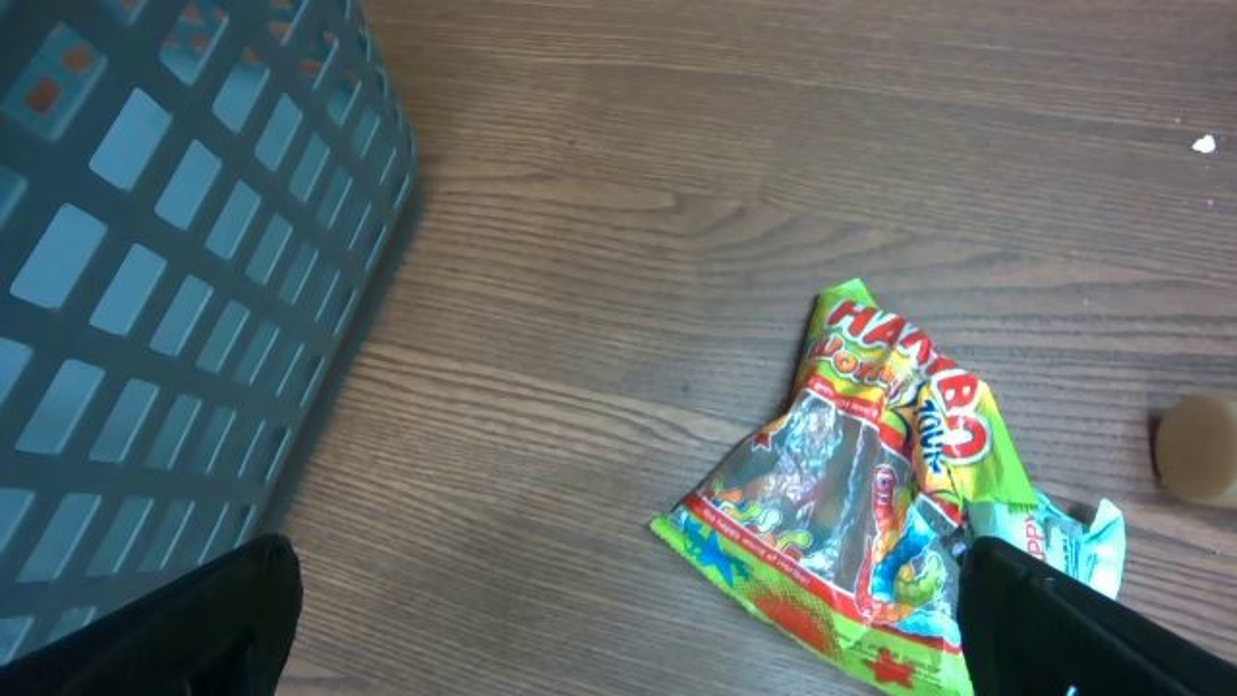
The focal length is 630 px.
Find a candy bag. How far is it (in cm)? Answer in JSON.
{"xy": [818, 524], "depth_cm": 26.7}
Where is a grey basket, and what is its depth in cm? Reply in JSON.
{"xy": [213, 194], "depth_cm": 20.3}
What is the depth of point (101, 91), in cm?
16.1
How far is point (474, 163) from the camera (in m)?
0.38
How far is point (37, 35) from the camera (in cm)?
14.4
